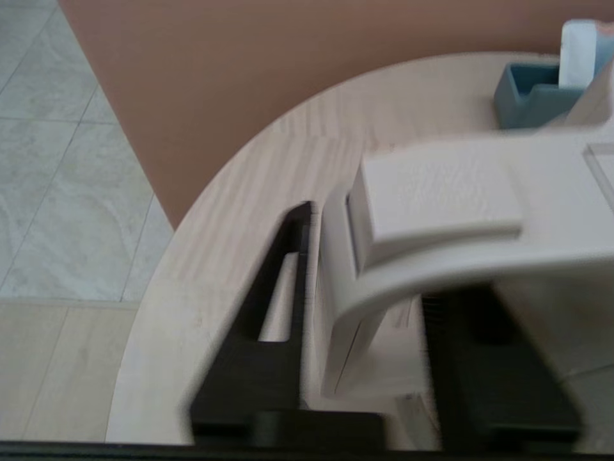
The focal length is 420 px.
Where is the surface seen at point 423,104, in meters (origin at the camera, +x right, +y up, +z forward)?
(0.099, 0.107, 0.351)

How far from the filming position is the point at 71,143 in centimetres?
131.3

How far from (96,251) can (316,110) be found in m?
0.97

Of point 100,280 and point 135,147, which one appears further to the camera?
point 100,280

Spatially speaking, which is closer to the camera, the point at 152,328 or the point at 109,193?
the point at 152,328

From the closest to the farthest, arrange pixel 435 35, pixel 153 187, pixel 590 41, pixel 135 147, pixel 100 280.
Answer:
pixel 590 41, pixel 435 35, pixel 135 147, pixel 153 187, pixel 100 280

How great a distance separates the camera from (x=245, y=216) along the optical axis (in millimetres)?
286

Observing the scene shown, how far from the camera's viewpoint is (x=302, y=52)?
0.43 metres

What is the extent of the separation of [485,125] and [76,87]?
58.65 inches

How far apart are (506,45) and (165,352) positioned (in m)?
0.41

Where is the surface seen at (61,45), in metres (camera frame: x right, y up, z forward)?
(-0.884, 0.670, 1.552)

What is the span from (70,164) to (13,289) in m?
0.40

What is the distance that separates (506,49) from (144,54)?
0.37 meters

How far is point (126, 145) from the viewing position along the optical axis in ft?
4.31

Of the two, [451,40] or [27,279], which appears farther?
[27,279]

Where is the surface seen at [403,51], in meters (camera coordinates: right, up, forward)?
(0.097, 0.180, 0.417)

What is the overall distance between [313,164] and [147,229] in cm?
95.3

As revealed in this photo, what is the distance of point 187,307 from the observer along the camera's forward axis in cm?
25.1

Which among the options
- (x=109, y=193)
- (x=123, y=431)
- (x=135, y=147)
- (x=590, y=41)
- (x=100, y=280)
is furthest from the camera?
(x=109, y=193)

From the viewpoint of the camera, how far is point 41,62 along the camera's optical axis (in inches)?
59.24

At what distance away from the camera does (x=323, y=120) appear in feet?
1.10

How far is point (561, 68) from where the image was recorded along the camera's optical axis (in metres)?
0.32

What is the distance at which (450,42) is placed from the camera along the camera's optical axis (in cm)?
40.4
